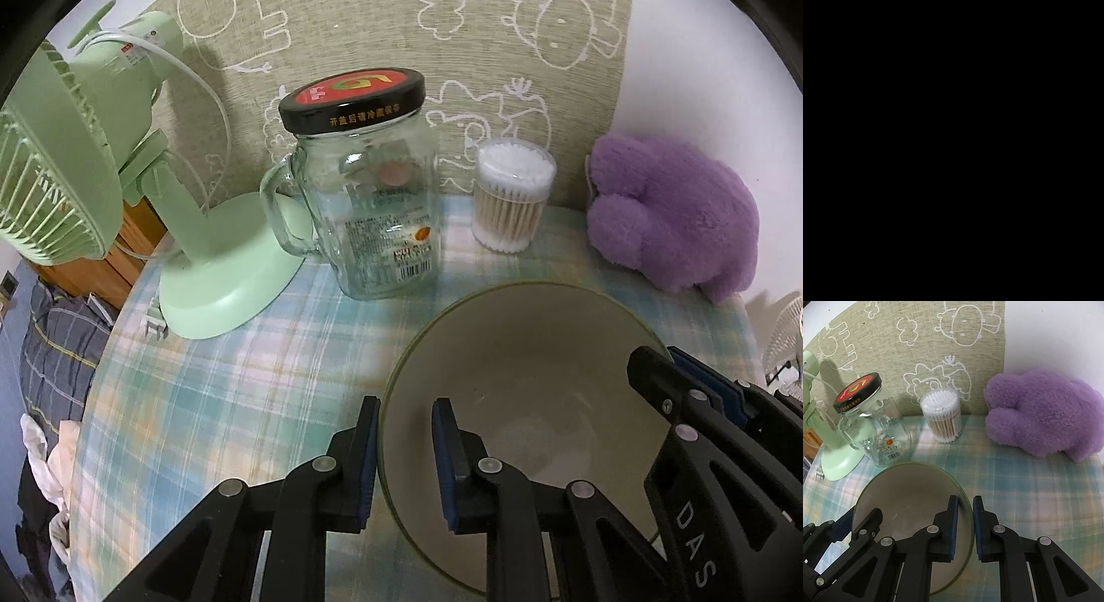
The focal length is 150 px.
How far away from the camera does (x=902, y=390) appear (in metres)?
0.270

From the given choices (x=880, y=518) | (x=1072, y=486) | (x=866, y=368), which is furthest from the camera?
(x=866, y=368)

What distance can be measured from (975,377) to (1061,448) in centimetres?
18.1

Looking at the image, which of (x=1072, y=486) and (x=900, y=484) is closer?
(x=900, y=484)

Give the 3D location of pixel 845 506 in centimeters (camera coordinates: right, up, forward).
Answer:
(-19.8, -9.4, 20.4)

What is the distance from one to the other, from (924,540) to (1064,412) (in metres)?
0.206

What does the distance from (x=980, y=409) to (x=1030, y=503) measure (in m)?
0.195

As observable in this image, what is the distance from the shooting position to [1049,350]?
15.4 centimetres

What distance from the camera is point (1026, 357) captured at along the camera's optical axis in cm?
17.8

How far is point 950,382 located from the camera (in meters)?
0.245

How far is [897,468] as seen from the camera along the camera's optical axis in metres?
0.144

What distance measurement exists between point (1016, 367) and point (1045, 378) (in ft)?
0.187

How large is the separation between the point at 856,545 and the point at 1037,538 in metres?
0.194

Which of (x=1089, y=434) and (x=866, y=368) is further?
(x=866, y=368)

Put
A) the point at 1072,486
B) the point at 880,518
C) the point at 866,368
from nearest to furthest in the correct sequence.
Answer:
1. the point at 880,518
2. the point at 1072,486
3. the point at 866,368

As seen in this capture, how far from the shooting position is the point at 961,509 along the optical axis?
0.363 feet

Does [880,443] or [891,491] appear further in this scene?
[880,443]

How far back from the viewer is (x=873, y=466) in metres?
0.247

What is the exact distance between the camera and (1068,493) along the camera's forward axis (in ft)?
0.544

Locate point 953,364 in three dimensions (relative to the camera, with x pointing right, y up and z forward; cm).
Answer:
(-0.3, 14.4, 21.5)

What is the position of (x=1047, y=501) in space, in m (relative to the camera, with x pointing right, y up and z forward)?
(0.130, -0.068, 0.167)

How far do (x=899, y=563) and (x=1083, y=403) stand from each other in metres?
0.261

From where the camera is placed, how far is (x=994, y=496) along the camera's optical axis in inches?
7.35
